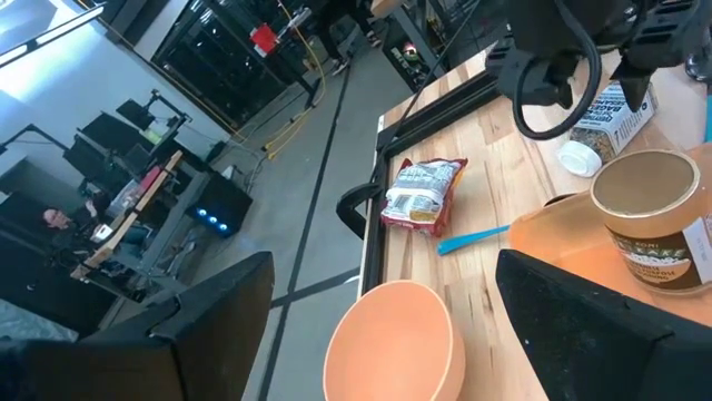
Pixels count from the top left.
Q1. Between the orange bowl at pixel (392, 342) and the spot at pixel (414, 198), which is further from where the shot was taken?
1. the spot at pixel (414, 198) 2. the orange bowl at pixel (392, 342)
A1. 1. the spot at pixel (414, 198)

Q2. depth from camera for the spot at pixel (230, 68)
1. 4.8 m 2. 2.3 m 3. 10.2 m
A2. 1. 4.8 m

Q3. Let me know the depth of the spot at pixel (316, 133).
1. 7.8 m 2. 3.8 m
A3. 2. 3.8 m

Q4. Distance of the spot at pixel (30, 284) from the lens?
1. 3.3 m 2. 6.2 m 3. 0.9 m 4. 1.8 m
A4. 1. 3.3 m

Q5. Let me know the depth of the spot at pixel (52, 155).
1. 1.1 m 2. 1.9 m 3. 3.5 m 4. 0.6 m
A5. 3. 3.5 m

